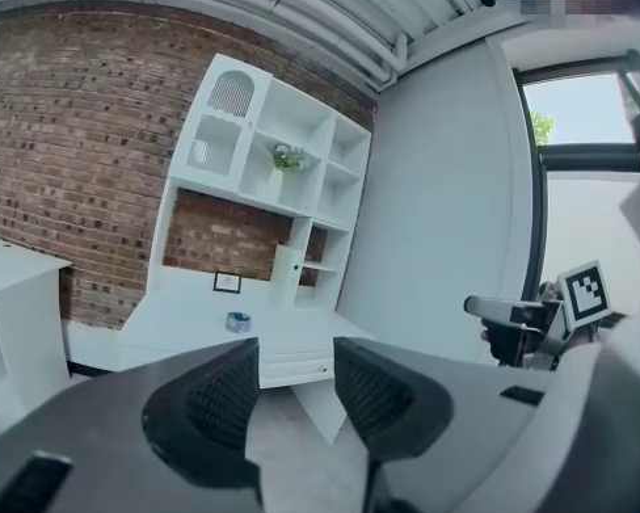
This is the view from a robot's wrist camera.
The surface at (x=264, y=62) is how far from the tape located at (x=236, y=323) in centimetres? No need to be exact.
Roughly 166 cm

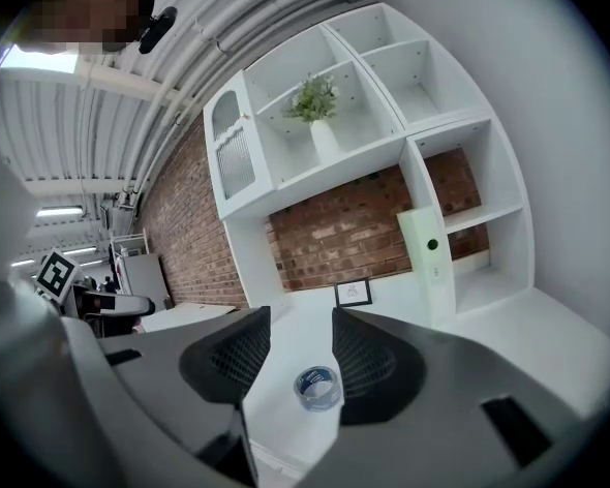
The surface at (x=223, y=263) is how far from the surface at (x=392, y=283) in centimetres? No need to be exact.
Roughly 115 cm

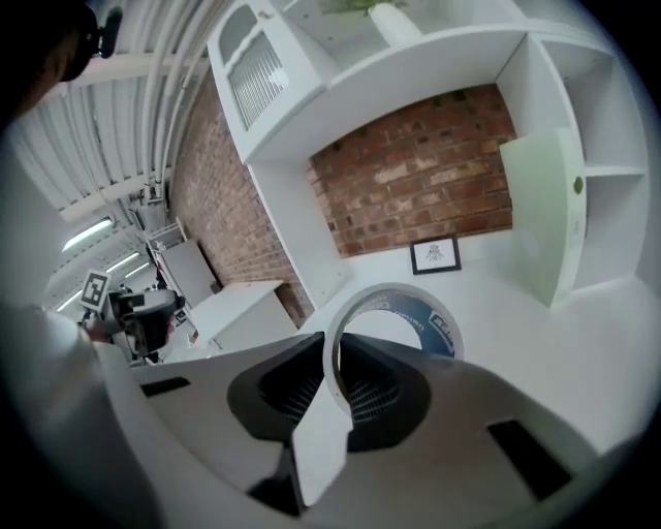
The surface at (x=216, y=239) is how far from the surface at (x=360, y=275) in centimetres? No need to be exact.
Roughly 167 cm

